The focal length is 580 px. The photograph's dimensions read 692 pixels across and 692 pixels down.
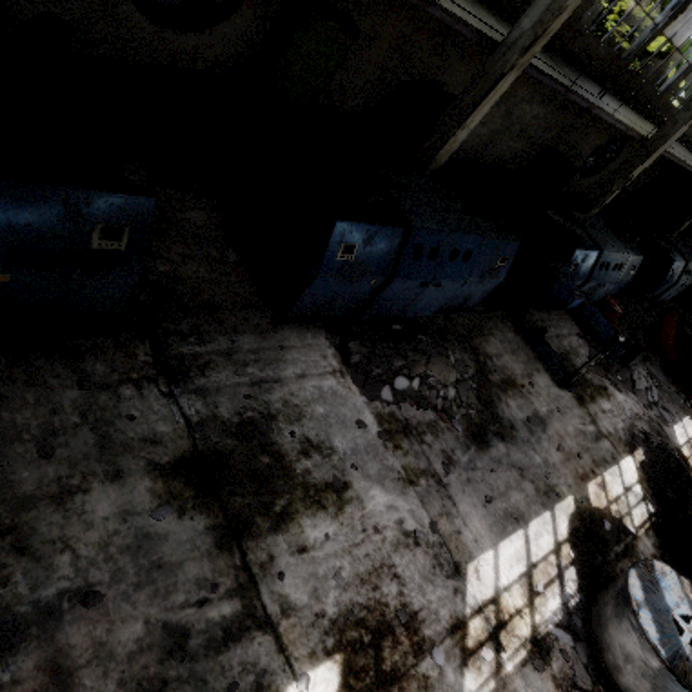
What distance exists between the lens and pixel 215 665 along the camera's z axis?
210 inches

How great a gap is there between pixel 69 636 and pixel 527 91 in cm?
1659

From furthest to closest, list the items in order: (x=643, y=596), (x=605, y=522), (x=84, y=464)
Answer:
1. (x=605, y=522)
2. (x=643, y=596)
3. (x=84, y=464)

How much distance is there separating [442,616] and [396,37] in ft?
37.1

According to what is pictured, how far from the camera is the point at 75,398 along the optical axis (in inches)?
241

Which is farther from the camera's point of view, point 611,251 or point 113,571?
point 611,251

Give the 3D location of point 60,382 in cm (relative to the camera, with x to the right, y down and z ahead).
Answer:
(-283, 35, 613)

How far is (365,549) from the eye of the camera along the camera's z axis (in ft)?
22.8

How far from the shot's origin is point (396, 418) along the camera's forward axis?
341 inches

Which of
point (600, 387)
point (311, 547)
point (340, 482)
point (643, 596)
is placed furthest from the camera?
point (600, 387)

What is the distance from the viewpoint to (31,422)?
5735 millimetres

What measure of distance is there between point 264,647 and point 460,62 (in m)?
13.3

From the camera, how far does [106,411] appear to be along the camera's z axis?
6209 mm

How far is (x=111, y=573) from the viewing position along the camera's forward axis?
534 centimetres

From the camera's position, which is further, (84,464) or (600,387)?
(600,387)

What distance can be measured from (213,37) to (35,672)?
993 cm

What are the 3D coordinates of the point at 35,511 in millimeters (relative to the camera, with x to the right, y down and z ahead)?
(-2626, 1397, 5305)

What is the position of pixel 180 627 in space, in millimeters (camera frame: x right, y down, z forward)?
(-1417, 2450, 5375)

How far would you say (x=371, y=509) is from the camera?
7366 mm

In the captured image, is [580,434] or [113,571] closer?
[113,571]

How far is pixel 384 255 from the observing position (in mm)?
8638

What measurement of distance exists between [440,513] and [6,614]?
16.6 feet

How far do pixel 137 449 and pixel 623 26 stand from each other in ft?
96.0
